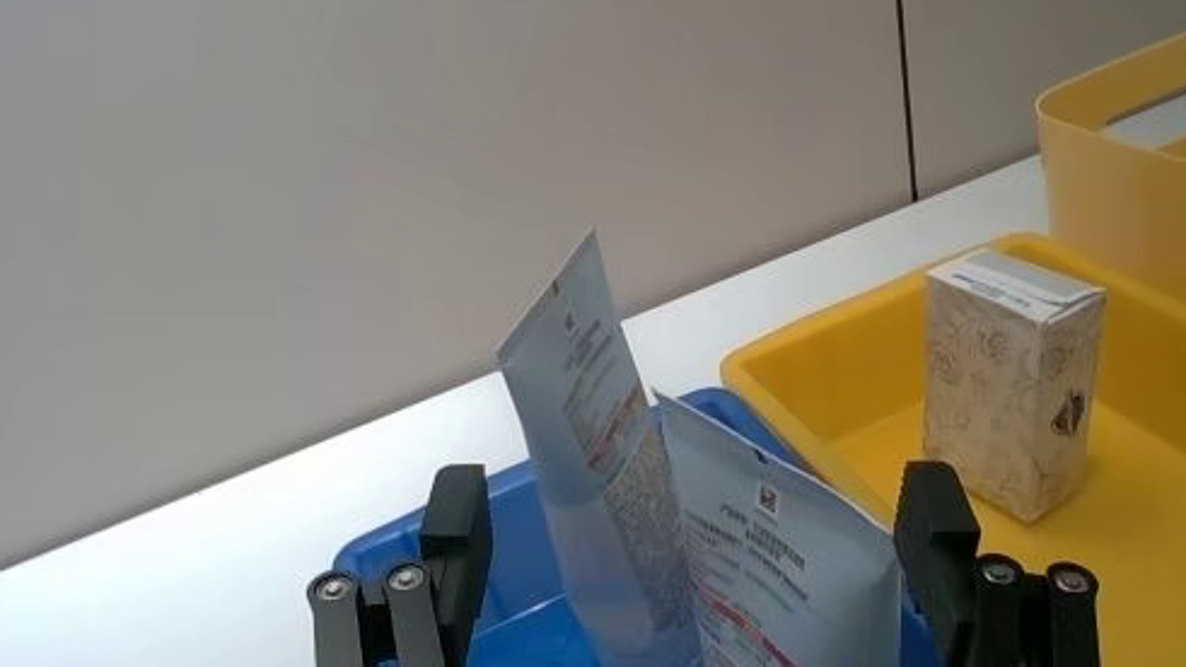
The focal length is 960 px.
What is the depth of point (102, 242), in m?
0.454
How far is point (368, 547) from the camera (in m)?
0.364
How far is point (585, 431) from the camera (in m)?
0.271
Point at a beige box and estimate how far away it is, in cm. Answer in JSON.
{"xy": [1013, 329], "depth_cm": 34.6}
